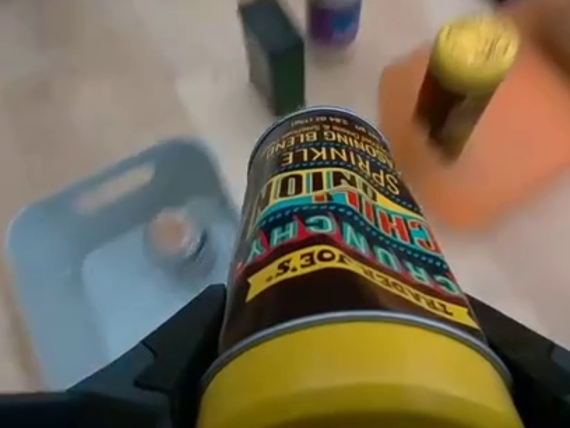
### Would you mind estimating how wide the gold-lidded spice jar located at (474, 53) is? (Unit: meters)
The real-world width of the gold-lidded spice jar located at (474, 53) is close to 0.046 meters.

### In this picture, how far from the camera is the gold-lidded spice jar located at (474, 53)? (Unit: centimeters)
The gold-lidded spice jar located at (474, 53) sits 26.8 centimeters from the camera.

